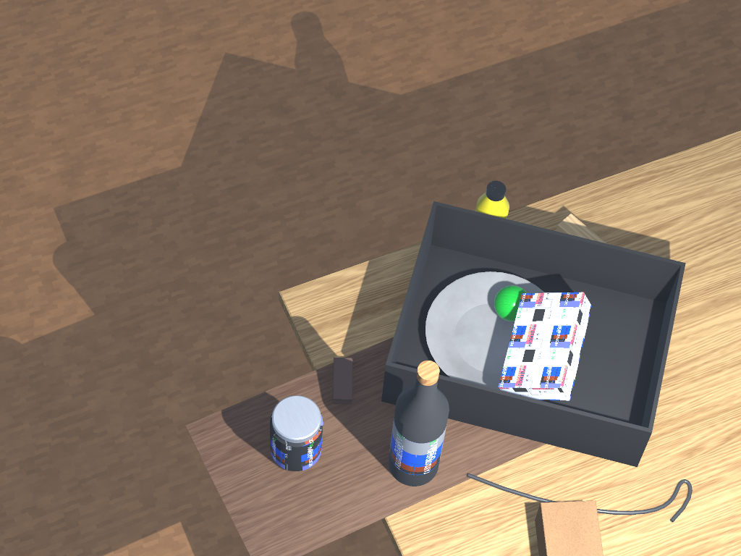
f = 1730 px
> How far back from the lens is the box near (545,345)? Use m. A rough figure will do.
2.6 metres
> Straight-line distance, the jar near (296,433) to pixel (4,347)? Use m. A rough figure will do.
1.3 metres
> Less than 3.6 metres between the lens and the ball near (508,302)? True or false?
true
